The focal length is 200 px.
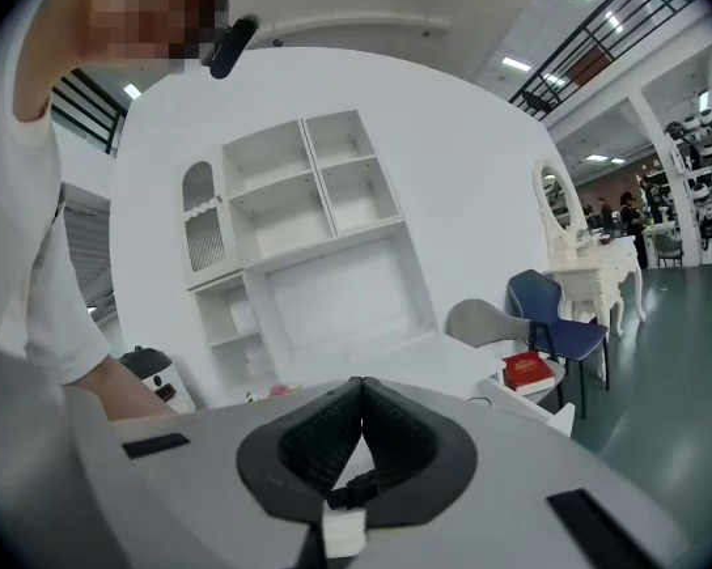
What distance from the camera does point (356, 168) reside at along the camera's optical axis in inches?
32.52

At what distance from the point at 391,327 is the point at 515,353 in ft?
2.87

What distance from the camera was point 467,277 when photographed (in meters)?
1.04

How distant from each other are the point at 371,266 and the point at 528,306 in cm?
97.6

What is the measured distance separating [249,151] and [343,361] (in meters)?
1.14

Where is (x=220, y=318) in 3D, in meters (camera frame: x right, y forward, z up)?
(-0.675, 0.871, -0.171)

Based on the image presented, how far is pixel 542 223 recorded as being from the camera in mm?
1097

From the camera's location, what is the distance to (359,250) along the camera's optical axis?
1.01 metres

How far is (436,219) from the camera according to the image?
1.03 metres

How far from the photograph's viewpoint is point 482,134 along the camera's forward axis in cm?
106.6

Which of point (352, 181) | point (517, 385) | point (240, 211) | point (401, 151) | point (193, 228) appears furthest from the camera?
point (401, 151)

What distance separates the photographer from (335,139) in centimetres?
94.9

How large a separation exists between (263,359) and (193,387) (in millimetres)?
551

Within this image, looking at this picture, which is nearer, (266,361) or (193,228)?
(193,228)

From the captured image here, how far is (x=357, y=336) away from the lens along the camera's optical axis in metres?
1.00

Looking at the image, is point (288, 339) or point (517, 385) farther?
point (288, 339)

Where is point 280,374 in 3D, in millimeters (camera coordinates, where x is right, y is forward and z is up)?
(-314, 755, -376)

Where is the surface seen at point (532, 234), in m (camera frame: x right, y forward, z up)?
(1.246, 1.086, 0.350)

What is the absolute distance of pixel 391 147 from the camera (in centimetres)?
101.5

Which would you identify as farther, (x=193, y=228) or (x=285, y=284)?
(x=285, y=284)

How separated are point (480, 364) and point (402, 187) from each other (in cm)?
94.6

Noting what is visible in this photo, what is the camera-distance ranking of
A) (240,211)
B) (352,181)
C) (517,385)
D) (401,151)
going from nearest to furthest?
(517,385), (240,211), (352,181), (401,151)

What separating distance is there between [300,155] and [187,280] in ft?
2.86
